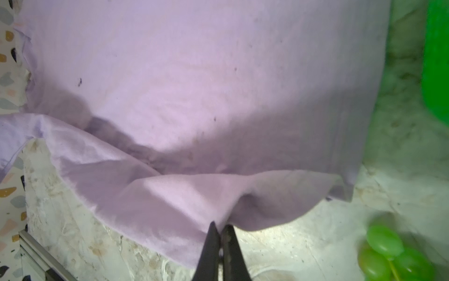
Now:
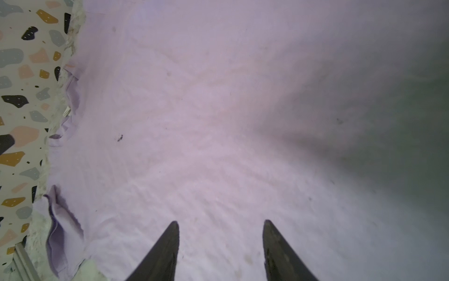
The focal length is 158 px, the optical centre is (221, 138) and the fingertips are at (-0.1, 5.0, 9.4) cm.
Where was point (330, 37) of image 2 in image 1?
out of view
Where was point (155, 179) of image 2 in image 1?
[114, 106]
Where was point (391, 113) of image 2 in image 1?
out of view
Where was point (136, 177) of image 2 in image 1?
[97, 111]
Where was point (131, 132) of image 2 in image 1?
[89, 74]
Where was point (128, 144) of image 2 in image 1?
[88, 85]
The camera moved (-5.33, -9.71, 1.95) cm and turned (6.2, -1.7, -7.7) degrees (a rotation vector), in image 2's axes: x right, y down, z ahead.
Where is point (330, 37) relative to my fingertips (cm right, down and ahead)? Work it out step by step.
Match in image 1: out of view, so can't triangulate
Estimated depth ≈ 14.8 cm
Right of the camera ≈ 10.2 cm
Down from the camera ≈ -8.9 cm
From the fingertips = (right, down, depth) - fingertips = (10.2, -8.9, 14.8) - (-0.1, 5.0, 9.4) = (10.3, -13.9, 5.4) cm
Between the fingers? no
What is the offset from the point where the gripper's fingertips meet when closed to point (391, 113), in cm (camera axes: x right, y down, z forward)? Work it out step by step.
Match in image 1: out of view, so can't triangulate
Estimated depth ≈ 12.4 cm
Right of the camera = (x - centre x) · depth / focal length = (391 - 221) · 12.4 / 158 = 13.3 cm
Down from the camera = (y - centre y) · depth / focal length = (113 - 138) · 12.4 / 158 = -2.0 cm
From the fingertips = (right, down, depth) - fingertips = (13.3, -2.0, 12.4) - (-0.1, 5.0, 9.4) = (13.4, -7.0, 3.0) cm
Between the fingers? no
